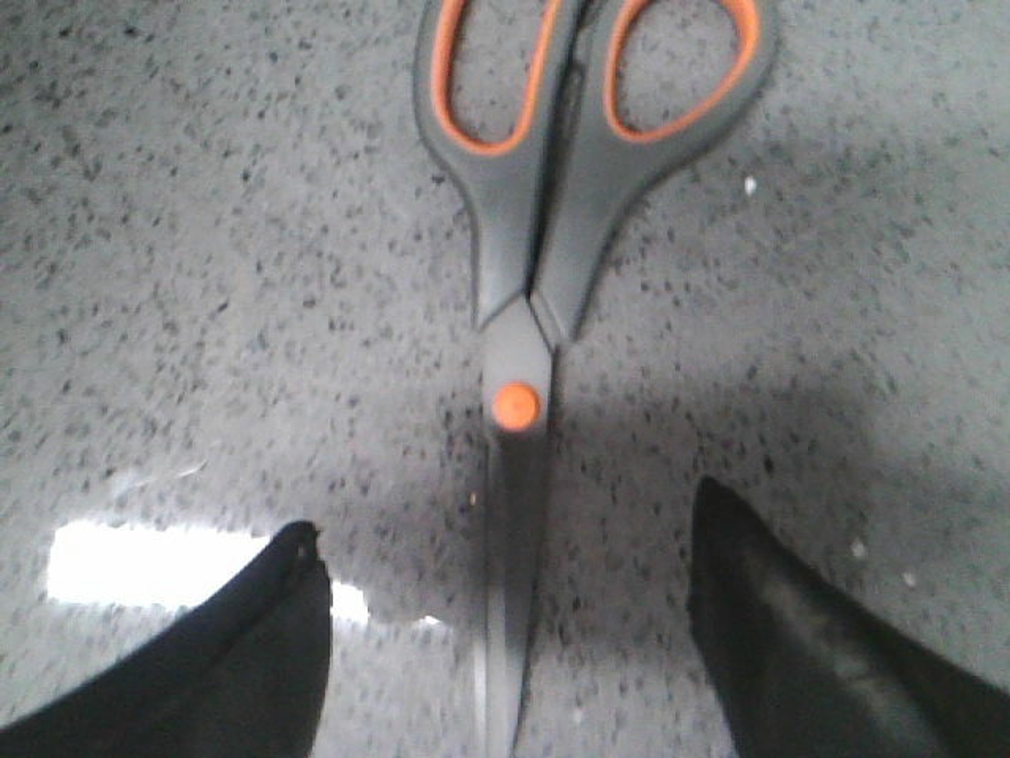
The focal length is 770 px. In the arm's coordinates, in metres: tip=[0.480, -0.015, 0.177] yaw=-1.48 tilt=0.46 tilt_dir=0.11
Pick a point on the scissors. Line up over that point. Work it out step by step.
Scissors: at (538, 243)
Going straight down, the gripper lands at: (521, 530)
Offset right in the picture ≈ 0.006 m
Offset up in the picture ≈ 0.064 m
Picture right, in the arm's axes = (cos(yaw), sin(yaw)) = (cos(-1.48), sin(-1.48)) = (0.091, -0.996)
Picture up, in the arm's axes = (-sin(yaw), cos(yaw)) = (0.996, 0.091)
Move = offset right · picture right + offset up · picture up = 0.006 · (0.091, -0.996) + 0.064 · (0.996, 0.091) = (0.064, 0.000) m
Target = tip + move = (0.480, -0.015) + (0.064, 0.000) = (0.544, -0.015) m
Length of the move = √(0.064² + 0.000²) = 0.064 m
Lined up before the move (within 0.02 m)? 0.064 ≥ 0.02, so no
